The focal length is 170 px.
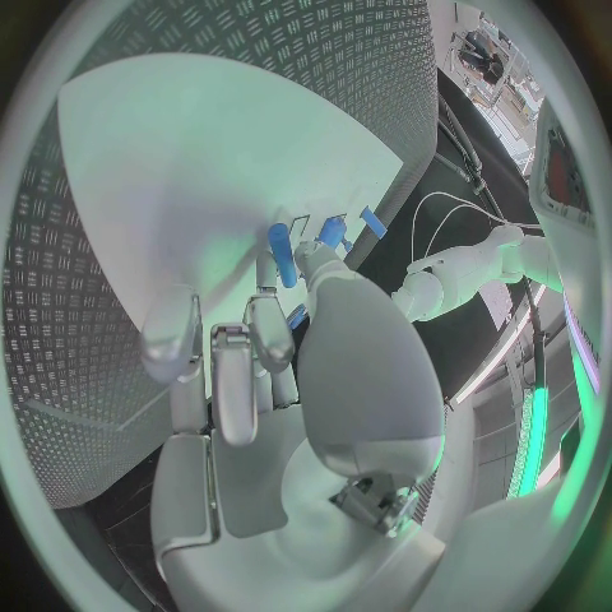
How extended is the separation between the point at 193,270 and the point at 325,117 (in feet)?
0.374

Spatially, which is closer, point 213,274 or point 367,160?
point 213,274

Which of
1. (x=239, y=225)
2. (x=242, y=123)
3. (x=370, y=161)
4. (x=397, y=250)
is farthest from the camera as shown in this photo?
(x=397, y=250)

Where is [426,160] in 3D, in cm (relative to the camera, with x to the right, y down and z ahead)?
(37.9, -35.2, 36.1)

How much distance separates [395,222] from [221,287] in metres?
0.781

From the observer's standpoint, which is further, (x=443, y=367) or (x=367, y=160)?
(x=443, y=367)

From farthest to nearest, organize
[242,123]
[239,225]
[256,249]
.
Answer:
[256,249] > [239,225] > [242,123]

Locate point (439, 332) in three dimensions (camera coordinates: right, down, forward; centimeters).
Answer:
(86.2, 13.0, 85.9)

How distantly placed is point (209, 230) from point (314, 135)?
8.0 centimetres

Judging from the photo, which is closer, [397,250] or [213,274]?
[213,274]

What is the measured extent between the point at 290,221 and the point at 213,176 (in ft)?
0.248

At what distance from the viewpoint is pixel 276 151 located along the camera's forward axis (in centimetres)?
8.0

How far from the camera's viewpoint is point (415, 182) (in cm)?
46.0

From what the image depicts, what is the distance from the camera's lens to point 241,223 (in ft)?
0.325

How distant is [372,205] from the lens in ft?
0.893

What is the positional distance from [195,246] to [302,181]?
0.081 meters

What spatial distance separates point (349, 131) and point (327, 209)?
6.8 cm

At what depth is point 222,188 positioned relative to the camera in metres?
0.073

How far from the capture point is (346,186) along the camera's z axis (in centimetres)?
16.1

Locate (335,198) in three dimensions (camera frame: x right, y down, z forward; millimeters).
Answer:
(36, -89, 162)

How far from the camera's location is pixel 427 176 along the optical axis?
50.3 cm

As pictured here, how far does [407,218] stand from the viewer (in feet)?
2.052

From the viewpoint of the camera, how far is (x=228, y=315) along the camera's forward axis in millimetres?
163
